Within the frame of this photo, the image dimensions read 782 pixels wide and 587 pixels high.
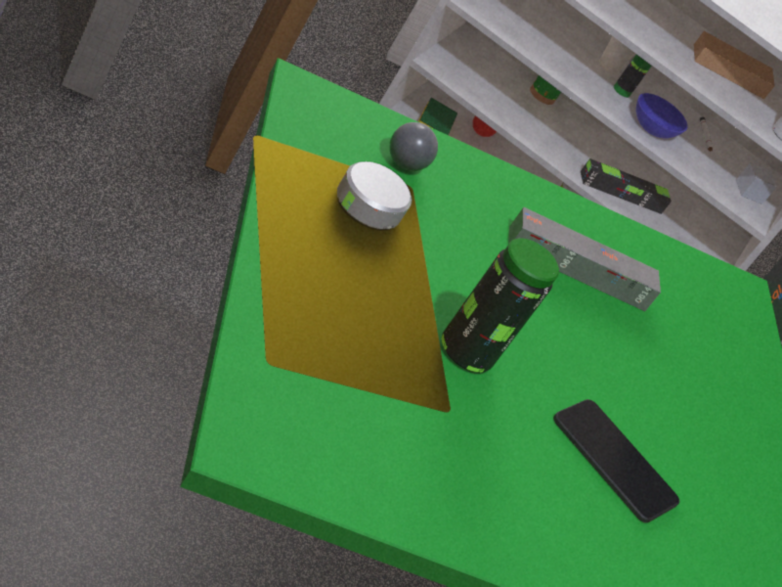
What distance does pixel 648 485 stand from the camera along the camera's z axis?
65.98 inches

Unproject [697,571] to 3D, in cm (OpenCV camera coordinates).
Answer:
(32.7, 29.7, 162.5)

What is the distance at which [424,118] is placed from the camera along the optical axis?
11.230 ft

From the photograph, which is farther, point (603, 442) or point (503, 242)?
point (503, 242)

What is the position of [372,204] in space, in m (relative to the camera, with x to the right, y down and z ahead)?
(-0.021, -0.102, 1.762)

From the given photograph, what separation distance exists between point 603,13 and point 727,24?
1.096 feet

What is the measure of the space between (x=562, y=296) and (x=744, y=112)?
136.2cm

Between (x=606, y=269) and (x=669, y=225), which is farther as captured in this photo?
(x=669, y=225)

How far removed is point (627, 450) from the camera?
1702mm

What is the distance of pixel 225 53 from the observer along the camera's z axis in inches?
142.94

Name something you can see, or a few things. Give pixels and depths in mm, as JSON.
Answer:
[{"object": "box", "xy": [589, 260], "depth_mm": 1892}, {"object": "ball", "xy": [413, 147], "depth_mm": 1865}]

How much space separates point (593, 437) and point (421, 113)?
189.3 cm

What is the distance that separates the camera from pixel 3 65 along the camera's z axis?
3.20 metres

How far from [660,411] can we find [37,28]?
2.03m

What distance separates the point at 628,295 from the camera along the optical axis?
6.305 ft

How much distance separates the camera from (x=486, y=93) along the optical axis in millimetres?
3347

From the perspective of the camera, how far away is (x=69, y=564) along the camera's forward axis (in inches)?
94.43

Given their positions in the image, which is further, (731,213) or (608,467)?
(731,213)
